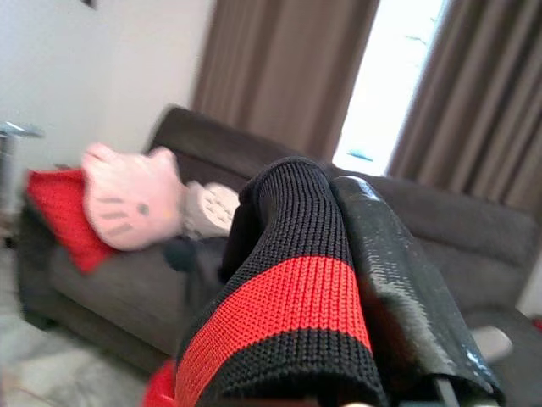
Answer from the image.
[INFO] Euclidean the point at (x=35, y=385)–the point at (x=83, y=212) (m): 0.545
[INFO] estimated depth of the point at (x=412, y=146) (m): 1.590
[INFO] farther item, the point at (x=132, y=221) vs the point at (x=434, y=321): point at (x=132, y=221)
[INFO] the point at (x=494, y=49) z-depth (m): 1.433
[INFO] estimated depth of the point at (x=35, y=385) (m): 1.055
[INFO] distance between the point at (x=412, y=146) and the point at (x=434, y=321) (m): 1.654
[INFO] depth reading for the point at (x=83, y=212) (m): 1.081
